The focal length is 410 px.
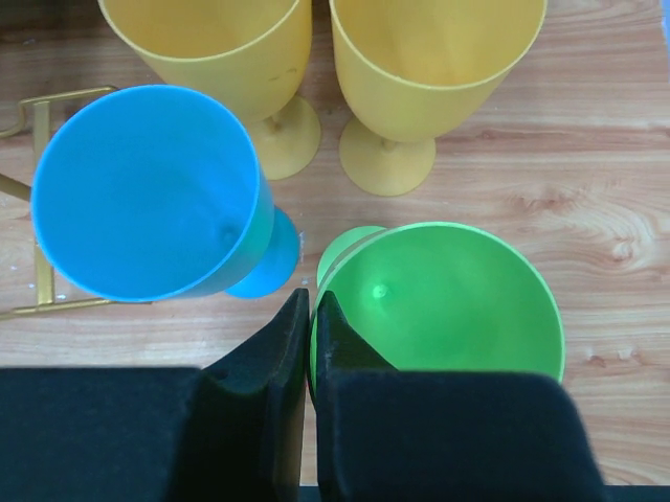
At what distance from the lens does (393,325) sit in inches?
6.94

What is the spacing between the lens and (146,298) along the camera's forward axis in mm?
142

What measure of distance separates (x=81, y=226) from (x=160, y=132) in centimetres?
5.1

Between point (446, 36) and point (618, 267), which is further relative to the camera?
point (618, 267)

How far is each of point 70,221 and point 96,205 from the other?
0.016 metres

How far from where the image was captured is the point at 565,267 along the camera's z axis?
30.2 centimetres

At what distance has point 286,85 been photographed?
0.644 ft

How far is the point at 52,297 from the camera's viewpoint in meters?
0.262

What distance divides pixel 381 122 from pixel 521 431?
17.5 centimetres

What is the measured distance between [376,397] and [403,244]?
0.130 m

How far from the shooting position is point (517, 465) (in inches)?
1.14

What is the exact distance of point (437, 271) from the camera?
164mm

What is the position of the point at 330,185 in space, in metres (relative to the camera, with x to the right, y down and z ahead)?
(-0.001, -0.048, 0.315)

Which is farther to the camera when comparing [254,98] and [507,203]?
[507,203]

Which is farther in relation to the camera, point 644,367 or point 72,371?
point 644,367

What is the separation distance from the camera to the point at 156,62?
0.511 feet

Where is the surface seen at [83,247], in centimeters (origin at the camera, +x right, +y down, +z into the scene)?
(-9.9, 0.0, 16.1)
